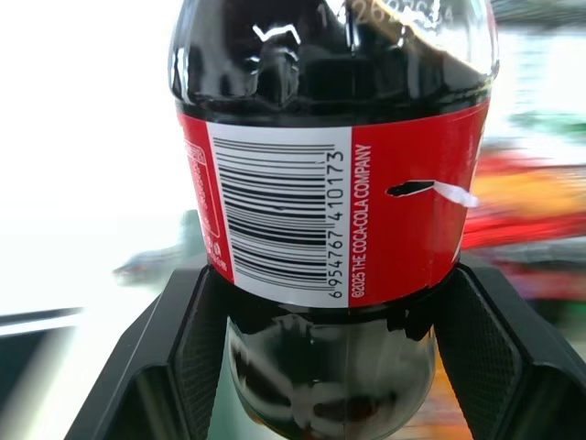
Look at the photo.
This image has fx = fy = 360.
Q1. Tell me the distance between the camera and the cola bottle at [335, 196].
A1. ~5.5 cm

Q2. Give the depth of the spot at pixel [321, 303] relative to the camera.
A2. ~6.5 cm

Q3. How much distance lies between the spot at pixel [321, 303] and the cola bottle at [335, 196], point to point?
A3. ~2.1 cm

Q4. Range to the spot at pixel [327, 276]?
A4. ~6.2 cm

Q5. Kindly provide the distance between the spot at pixel [151, 312] and the spot at pixel [288, 246].
A5. ~3.0 cm

